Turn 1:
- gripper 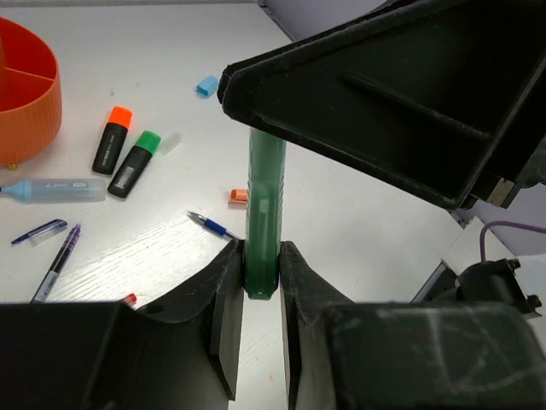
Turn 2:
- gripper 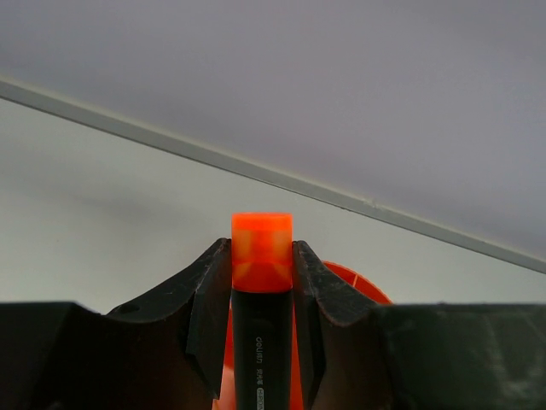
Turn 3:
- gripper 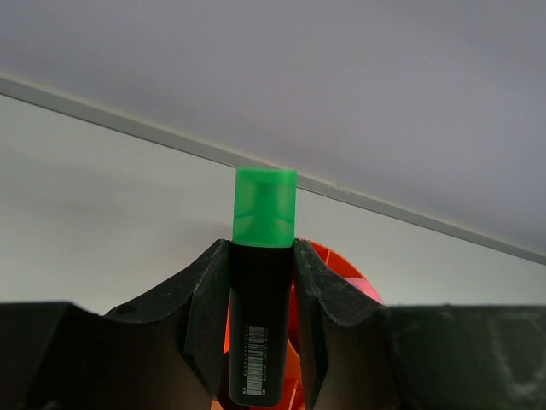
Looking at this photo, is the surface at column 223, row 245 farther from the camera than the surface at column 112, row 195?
no

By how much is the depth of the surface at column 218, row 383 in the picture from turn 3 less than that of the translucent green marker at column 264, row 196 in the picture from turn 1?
2.4 cm

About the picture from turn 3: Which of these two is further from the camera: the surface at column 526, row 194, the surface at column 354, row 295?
the surface at column 526, row 194

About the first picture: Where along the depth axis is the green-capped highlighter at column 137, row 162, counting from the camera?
about 42.0 cm

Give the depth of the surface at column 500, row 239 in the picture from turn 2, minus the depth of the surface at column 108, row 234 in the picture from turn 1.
12.3 cm

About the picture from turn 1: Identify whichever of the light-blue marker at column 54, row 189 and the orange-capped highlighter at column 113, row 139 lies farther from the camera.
the orange-capped highlighter

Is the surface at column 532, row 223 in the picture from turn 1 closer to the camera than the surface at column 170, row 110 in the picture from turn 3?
no

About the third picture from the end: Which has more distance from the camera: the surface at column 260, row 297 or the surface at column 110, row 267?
the surface at column 110, row 267

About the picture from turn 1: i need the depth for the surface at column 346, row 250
about 51.1 cm

